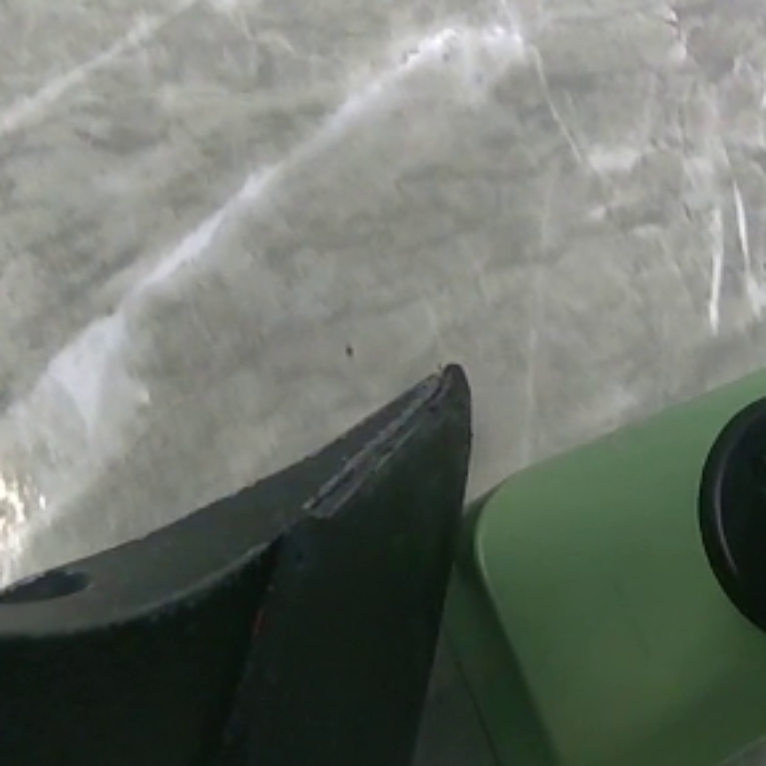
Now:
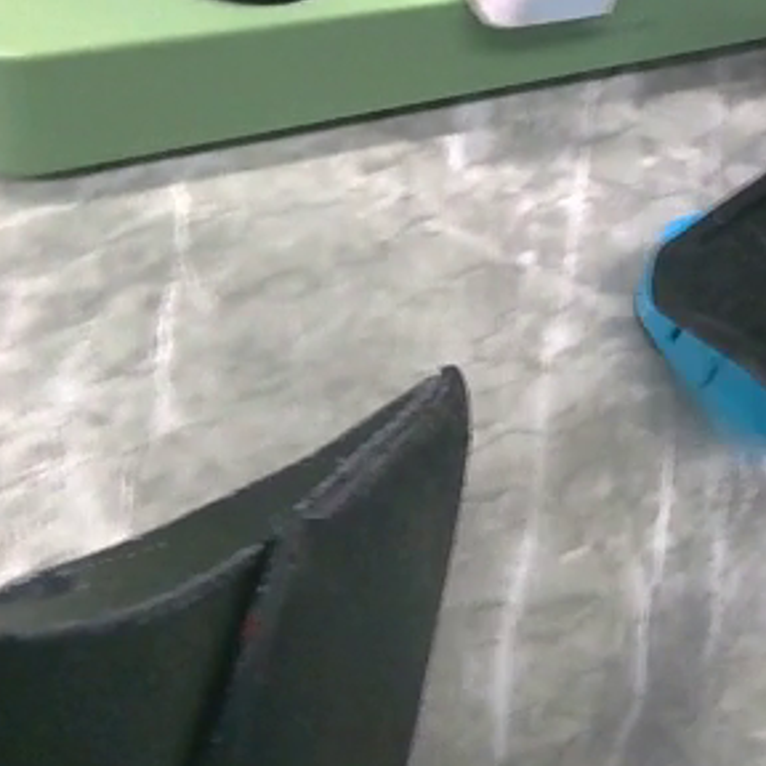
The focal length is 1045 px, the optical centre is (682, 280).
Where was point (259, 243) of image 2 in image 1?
out of view
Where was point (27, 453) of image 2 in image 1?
out of view
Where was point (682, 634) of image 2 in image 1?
out of view
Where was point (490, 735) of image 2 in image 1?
out of view
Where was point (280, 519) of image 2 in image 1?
on the gripper
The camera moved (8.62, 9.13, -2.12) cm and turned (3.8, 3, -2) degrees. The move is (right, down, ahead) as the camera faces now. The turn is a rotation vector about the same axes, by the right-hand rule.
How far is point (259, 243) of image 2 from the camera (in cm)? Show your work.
Same point in image 1: out of view, so can't triangulate
Depth ≈ 19.3 cm
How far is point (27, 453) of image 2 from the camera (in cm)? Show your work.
Same point in image 1: out of view, so can't triangulate
Depth ≈ 16.2 cm
